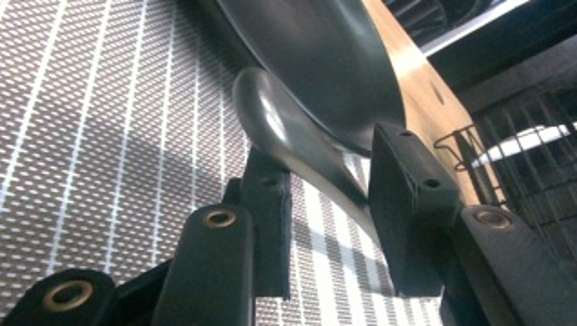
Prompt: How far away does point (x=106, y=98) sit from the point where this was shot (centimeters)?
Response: 11.8 cm

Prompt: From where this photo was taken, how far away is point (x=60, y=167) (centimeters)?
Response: 9.9 cm

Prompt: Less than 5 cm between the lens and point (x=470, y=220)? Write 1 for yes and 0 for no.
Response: 0

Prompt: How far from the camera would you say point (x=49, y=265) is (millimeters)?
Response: 89 mm

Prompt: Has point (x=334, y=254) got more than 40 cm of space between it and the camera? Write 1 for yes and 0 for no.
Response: 0

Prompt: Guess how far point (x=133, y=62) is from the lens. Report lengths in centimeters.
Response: 13.2 cm

